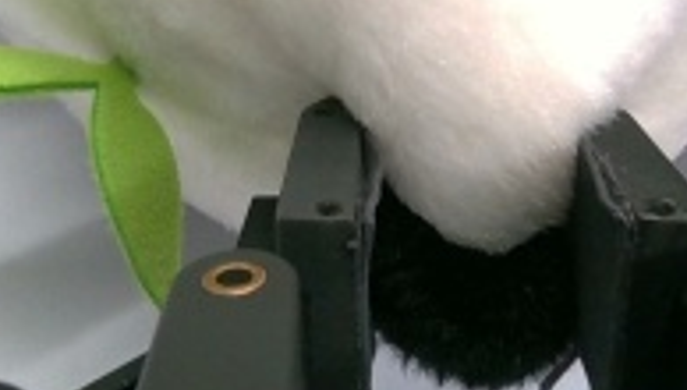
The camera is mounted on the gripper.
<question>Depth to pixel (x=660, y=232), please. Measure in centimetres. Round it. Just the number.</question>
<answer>7</answer>
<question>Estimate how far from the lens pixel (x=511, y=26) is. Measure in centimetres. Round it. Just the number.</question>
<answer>8</answer>
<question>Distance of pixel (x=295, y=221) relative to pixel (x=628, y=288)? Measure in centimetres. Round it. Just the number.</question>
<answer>3</answer>
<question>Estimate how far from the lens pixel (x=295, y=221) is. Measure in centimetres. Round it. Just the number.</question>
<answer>7</answer>
